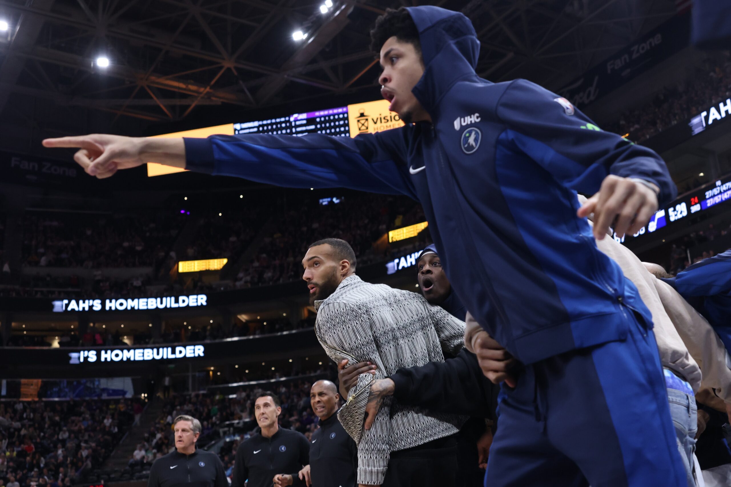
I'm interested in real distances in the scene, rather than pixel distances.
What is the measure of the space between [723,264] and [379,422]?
1585 millimetres

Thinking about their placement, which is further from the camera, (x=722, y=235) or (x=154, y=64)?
(x=154, y=64)

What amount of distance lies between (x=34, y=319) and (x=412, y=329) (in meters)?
29.7

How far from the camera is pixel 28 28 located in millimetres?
19781

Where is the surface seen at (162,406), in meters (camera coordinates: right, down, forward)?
(-8.01, 6.44, 24.91)

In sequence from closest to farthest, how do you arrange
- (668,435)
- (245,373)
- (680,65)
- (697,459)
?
(668,435), (697,459), (680,65), (245,373)

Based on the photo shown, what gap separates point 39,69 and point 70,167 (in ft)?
23.4

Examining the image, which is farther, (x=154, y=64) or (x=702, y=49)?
(x=154, y=64)

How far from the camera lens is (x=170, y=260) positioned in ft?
103

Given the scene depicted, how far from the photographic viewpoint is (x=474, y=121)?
1.63 meters

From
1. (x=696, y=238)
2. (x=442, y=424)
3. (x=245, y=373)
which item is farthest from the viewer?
(x=245, y=373)

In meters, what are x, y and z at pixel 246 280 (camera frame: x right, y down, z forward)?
(-5.39, 1.67, 28.61)

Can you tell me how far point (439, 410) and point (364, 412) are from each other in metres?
0.38

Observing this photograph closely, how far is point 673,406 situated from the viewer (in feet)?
6.81

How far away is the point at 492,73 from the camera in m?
25.2

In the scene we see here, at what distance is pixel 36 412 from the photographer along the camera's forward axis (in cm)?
2358

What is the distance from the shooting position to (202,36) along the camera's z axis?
24828 mm

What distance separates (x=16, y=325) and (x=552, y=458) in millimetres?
32475

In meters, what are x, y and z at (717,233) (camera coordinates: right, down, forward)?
(8.73, -0.25, 15.63)

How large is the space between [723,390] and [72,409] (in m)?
25.5

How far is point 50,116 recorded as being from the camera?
1190 inches

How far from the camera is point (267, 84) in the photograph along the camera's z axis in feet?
81.8

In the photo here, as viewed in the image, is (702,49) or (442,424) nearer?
(702,49)
